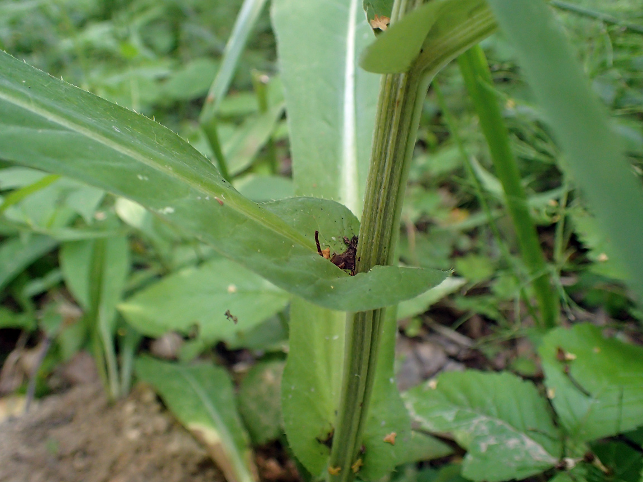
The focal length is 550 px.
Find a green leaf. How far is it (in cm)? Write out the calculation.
Pixel: (312, 382)
Edges: (308, 470), (316, 307)
Span in the image = √((316 - 308)² + (470 - 307)²) = 163 px
Physical span ≈ 5.8 cm
Distance from the camera = focal length · physical span / span in the image = 550 · 5.8 / 163 = 19.6 cm
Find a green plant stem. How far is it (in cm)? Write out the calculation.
Pixel: (510, 178)
Edges: (469, 49), (554, 325)
Span in the image = √((554 - 469)² + (325 - 49)²) = 289 px
Physical span ≈ 13.9 cm
Distance from the camera = focal length · physical span / span in the image = 550 · 13.9 / 289 = 26.5 cm
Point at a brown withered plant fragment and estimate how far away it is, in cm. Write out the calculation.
Pixel: (341, 257)
Edges: (315, 242), (354, 259)
Span in the image = √((354 - 315)² + (259 - 242)²) = 43 px
Physical span ≈ 1.2 cm
Distance from the camera = focal length · physical span / span in the image = 550 · 1.2 / 43 = 15.3 cm
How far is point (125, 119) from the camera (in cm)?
15.1
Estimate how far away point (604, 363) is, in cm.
22.1
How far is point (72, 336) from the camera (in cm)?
35.7
